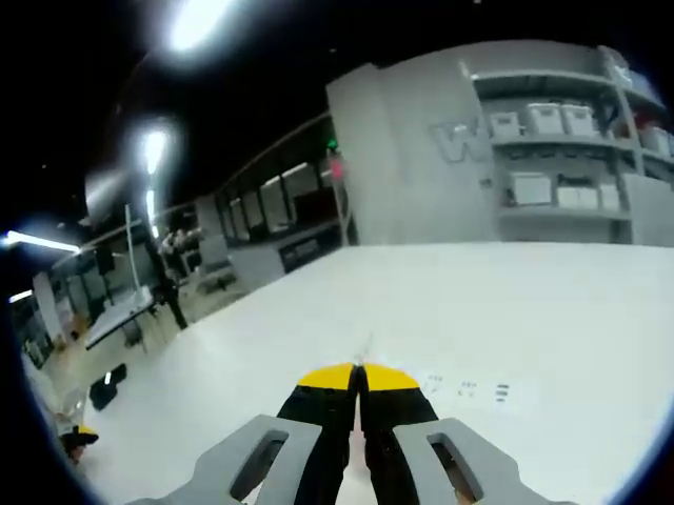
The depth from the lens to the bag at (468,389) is 204 mm.
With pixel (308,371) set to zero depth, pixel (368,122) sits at 1877 mm.
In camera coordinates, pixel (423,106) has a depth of 1959 mm.
